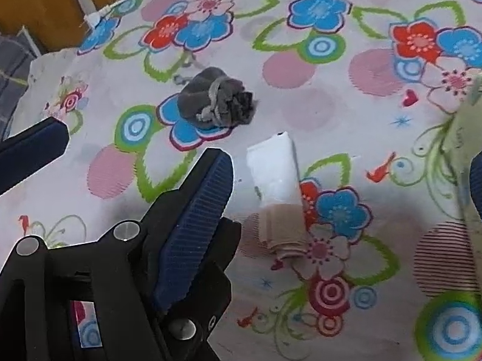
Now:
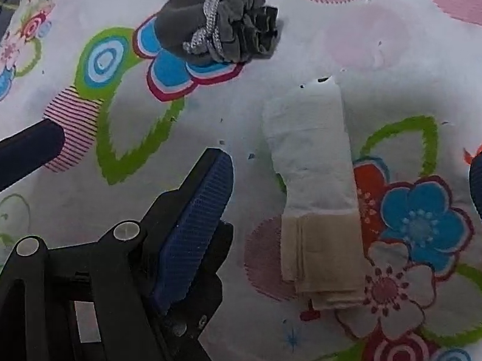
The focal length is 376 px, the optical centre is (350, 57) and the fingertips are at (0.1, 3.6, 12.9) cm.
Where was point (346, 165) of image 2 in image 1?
[296, 182]
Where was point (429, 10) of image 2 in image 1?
[349, 89]
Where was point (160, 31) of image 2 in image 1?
[180, 107]
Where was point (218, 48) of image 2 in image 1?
[218, 117]
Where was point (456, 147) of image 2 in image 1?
[362, 170]
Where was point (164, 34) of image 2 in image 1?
[182, 109]
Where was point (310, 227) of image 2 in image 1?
[275, 210]
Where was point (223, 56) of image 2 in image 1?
[221, 123]
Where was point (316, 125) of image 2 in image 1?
[278, 158]
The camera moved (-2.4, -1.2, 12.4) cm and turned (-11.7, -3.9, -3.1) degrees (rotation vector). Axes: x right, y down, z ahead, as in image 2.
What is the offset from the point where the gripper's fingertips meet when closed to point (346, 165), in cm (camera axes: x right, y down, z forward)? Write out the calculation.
Same point in image 1: (296, 182)
Lens distortion: too large to triangulate
Depth ≈ 14.5 cm
Right of the camera = (x − centre x) × depth ÷ focal length = (346 − 350) × 14.5 ÷ 376 = -0.2 cm
Down from the camera = (y − centre y) × depth ÷ focal length = (165 − 57) × 14.5 ÷ 376 = 4.2 cm
Offset = (right, down, depth) − fingertips = (-0.2, 4.2, 14.5) − (0.1, 3.6, 12.9) = (-0.3, 0.6, 1.6) cm
Between the fingers? maybe
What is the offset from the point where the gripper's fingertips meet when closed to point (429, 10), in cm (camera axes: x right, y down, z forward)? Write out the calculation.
Same point in image 1: (349, 89)
Lens distortion: small
Corrected for the turn = (349, 89) rotated by (11.7, 3.9, 3.1) degrees = (375, 13)
Parallax in x = 375 − 429 = -54 px
Pixels from centre = 375 − 350 = 25 px
Depth = (focal length × move right − pixels from centre × move ahead) ÷ parallax = (376 × (-2.4) − 25 × 12.4) ÷ (-54) = (-902.4 − 310) ÷ (-54) = -1212.4 ÷ (-54) = 22.5 cm
Right of the camera = (x − centre x) × depth ÷ focal length = (429 − 350) × 22.5 ÷ 376 = 4.7 cm
Down from the camera = (y − centre y) × depth ÷ focal length = (10 − 57) × 22.5 ÷ 376 = -2.8 cm
Offset = (right, down, depth) − fingertips = (4.7, -2.8, 22.5) − (0.1, 3.6, 12.9) = (4.6, -6.4, 9.6) cm
Between the fingers? no
